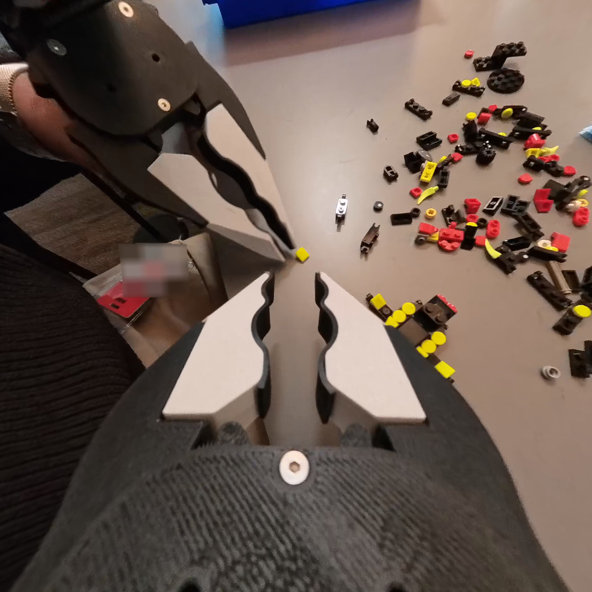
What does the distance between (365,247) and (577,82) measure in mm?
277

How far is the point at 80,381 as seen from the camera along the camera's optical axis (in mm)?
155

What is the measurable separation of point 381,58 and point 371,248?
250 millimetres

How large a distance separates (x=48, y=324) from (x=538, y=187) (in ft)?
1.237

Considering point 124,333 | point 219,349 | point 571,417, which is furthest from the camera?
point 124,333

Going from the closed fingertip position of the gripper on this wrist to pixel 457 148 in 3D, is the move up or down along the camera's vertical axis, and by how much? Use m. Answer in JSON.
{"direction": "up", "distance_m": 0.117}

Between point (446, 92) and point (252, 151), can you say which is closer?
point (252, 151)

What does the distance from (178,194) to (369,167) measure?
0.172 meters

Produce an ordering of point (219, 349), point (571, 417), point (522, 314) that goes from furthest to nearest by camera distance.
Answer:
point (522, 314), point (571, 417), point (219, 349)

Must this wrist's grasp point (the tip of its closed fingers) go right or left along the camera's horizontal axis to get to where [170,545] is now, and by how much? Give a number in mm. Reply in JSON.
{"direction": "left", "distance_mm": 20}

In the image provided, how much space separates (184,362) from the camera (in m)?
0.077

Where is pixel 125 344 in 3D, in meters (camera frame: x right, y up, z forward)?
(-0.142, -0.041, 0.208)

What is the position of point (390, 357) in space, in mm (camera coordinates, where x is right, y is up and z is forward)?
(30, -20, 80)

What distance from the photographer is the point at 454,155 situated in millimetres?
219

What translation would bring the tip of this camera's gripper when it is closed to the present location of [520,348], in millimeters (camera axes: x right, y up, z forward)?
(146, -49, 9)

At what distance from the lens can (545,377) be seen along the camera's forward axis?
154 mm

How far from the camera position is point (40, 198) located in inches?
51.27

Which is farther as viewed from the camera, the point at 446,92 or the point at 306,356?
the point at 446,92

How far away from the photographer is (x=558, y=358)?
15.7cm

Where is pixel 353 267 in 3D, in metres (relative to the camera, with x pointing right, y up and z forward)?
(0.045, 0.023, 0.196)

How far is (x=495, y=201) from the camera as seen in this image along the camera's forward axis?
203 mm

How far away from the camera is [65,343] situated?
161 mm

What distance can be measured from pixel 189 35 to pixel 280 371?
1.538ft

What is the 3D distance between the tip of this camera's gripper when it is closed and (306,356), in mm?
62

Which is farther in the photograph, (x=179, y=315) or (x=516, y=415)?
(x=179, y=315)

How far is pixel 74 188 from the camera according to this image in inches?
51.00

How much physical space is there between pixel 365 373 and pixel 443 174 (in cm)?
21.6
